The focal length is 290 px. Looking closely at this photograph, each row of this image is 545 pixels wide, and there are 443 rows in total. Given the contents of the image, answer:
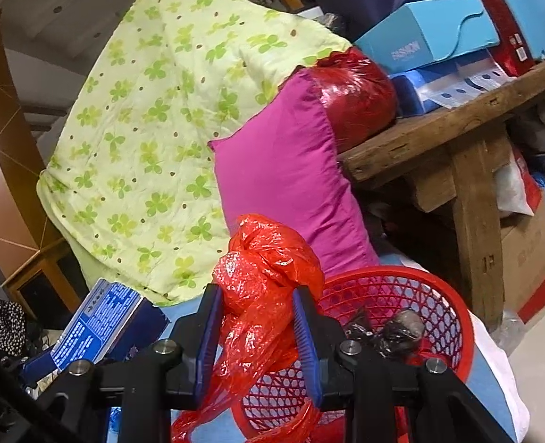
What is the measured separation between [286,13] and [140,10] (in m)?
0.866

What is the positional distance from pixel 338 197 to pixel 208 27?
0.840 metres

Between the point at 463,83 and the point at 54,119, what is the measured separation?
4720 mm

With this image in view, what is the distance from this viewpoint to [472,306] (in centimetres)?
49.6

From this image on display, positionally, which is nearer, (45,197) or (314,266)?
(314,266)

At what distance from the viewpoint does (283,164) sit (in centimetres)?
35.1

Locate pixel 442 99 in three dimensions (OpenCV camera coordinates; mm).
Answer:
(281, -196, 385)

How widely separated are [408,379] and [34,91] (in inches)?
152.26

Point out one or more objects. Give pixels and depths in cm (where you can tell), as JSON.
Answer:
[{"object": "red mesh basket", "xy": [429, 297]}, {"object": "wooden table", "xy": [452, 109], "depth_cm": 37.0}, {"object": "crumpled red plastic bag", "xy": [264, 283], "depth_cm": 12.0}]

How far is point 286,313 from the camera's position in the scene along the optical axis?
11.0 cm

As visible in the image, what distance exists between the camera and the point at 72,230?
105.7cm

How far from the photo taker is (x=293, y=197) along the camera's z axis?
35.9cm

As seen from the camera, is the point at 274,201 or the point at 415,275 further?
the point at 274,201

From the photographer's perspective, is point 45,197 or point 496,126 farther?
point 45,197

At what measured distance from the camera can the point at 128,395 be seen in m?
0.054

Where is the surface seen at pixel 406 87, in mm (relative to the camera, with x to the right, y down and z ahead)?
(241, -233, 433)

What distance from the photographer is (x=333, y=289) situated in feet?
1.160

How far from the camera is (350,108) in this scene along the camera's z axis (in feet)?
1.322
